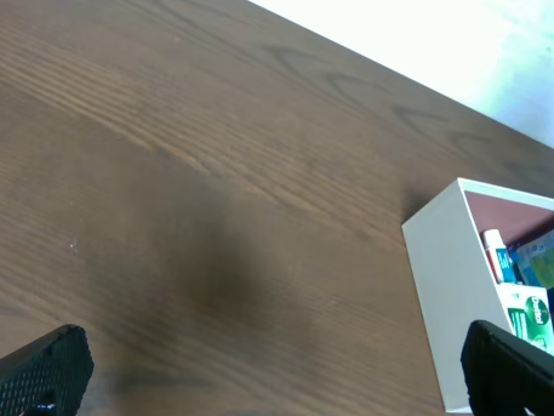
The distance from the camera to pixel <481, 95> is 62 cm.
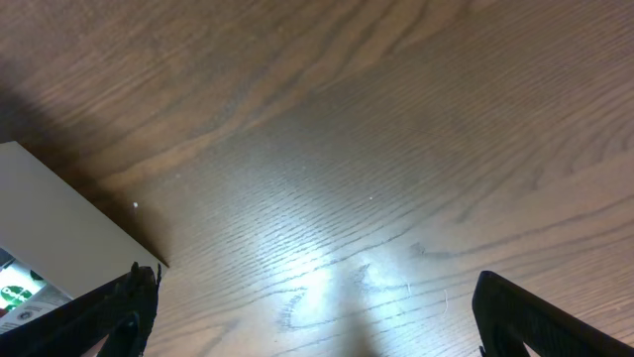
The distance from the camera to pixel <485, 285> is 9 cm.
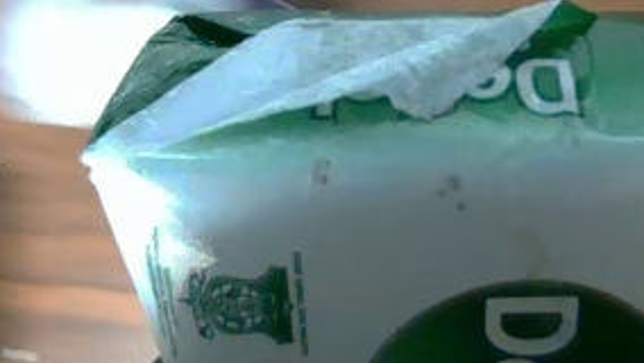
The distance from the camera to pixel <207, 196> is 6 cm.
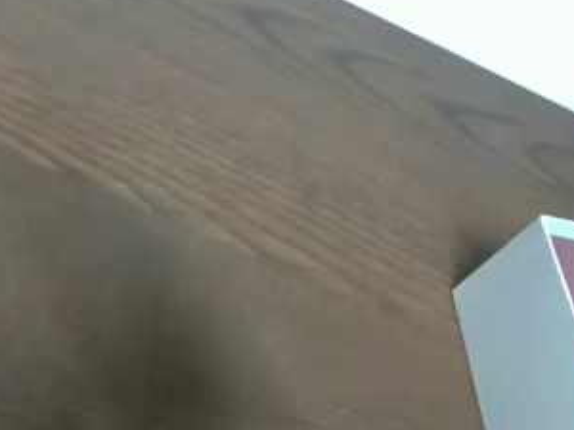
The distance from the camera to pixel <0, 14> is 45 cm.
